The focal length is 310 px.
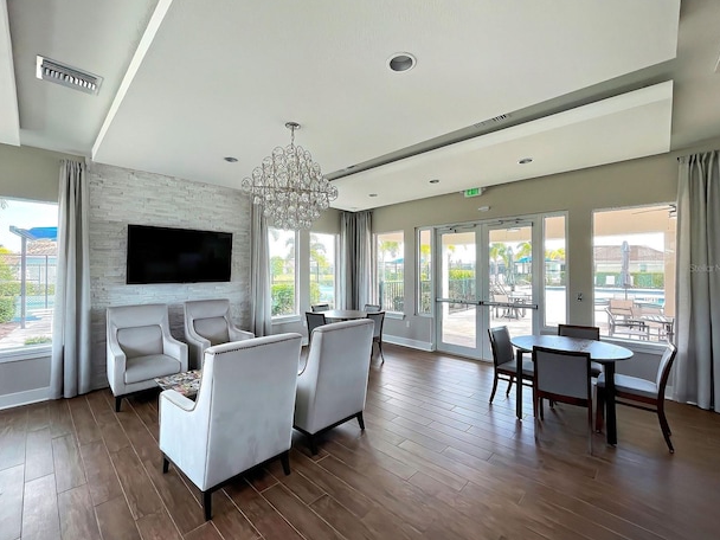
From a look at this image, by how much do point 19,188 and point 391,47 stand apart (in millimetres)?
4449

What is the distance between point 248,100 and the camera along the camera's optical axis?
2444 mm

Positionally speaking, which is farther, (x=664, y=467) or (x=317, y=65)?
(x=664, y=467)

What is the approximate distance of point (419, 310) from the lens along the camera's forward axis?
6.27 m

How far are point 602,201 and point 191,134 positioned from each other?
504 centimetres

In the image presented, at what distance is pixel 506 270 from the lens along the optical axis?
5150 millimetres

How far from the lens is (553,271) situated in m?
4.67

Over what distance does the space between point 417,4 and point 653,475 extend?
3.46 m

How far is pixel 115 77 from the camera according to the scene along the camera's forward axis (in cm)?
249

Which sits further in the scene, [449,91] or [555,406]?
[555,406]

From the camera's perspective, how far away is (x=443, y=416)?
3.28 metres

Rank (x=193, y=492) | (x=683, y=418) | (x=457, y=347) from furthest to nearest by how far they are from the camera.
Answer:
(x=457, y=347)
(x=683, y=418)
(x=193, y=492)

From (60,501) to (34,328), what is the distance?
105 inches

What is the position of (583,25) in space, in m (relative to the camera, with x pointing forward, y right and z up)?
(1.71, 1.20, 1.32)

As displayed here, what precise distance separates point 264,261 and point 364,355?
10.5ft

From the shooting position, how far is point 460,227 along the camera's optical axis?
5.69 metres

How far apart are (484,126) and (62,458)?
4826 mm

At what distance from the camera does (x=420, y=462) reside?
98.3 inches

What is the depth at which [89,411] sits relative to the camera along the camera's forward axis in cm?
335

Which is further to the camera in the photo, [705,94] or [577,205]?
[577,205]

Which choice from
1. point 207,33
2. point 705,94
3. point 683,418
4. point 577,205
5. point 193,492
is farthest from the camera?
point 577,205

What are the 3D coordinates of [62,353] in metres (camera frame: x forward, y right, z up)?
(3.67, -3.52, -0.99)

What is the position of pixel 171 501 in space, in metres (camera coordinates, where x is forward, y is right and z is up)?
(2.05, -1.24, -1.51)
